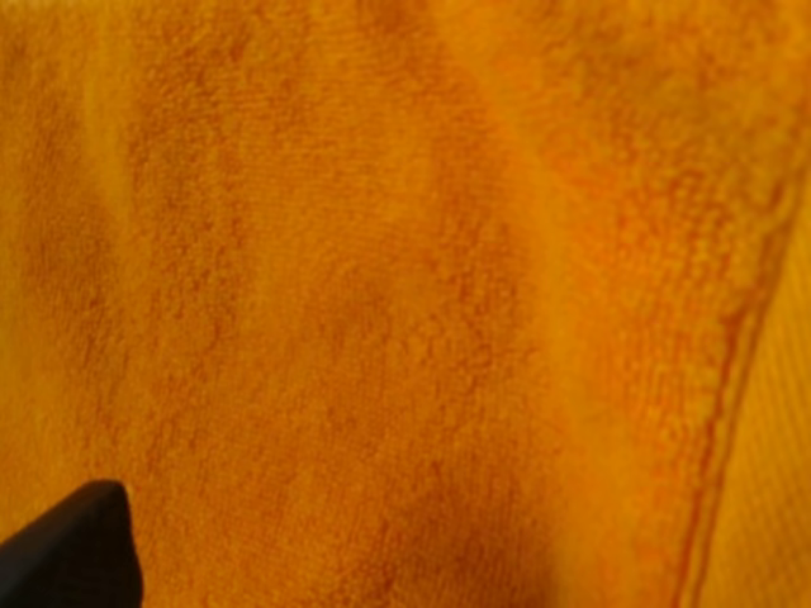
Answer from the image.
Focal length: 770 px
Horizontally speaking, is the towel near (262, 237) right of the tool tip? Nope
Given the wrist camera frame, should the end effector be moved up or down to point directly at the towel near (262, 237)? Up
Say the depth of the towel near (262, 237). In cm, please. 16.2 cm
